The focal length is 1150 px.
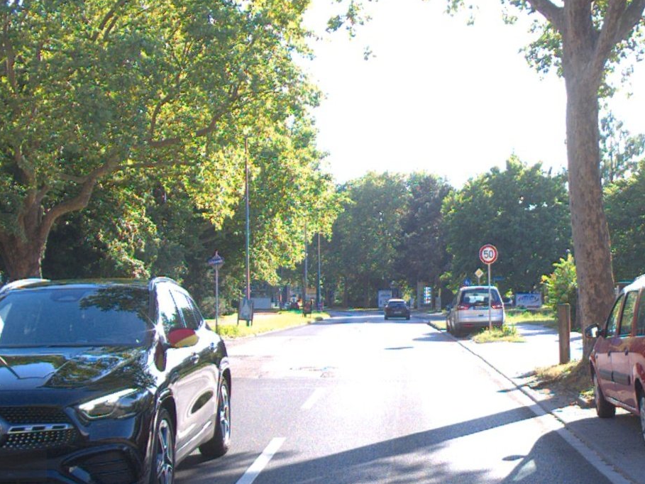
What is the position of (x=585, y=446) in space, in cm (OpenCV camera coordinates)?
(255, 189, 1088)

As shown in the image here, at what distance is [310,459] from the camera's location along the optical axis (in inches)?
403

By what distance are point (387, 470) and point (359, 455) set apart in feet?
3.55

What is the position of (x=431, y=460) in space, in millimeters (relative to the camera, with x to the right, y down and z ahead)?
(971, 1851, 10104)

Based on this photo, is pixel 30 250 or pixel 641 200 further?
pixel 641 200

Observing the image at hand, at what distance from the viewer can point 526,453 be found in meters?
10.5

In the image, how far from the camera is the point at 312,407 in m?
14.8

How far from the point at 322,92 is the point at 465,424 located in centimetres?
3232

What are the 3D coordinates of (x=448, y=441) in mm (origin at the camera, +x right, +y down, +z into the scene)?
(1258, 1901, 11353)

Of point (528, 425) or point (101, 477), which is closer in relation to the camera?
point (101, 477)

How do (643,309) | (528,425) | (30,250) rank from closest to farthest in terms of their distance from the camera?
(643,309)
(528,425)
(30,250)

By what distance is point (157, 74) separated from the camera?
133ft

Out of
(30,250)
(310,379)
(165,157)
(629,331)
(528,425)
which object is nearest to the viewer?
(629,331)

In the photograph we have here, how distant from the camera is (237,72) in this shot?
42.5 m

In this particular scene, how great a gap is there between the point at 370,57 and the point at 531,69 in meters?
3.94

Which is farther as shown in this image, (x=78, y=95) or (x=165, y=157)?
(x=165, y=157)

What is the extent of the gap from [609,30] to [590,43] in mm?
913

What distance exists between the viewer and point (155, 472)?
310 inches

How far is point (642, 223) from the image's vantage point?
224 feet

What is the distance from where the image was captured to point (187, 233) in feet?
233

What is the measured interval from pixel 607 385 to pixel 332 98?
3340 centimetres

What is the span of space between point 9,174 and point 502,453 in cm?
3724

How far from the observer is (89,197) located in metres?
46.8
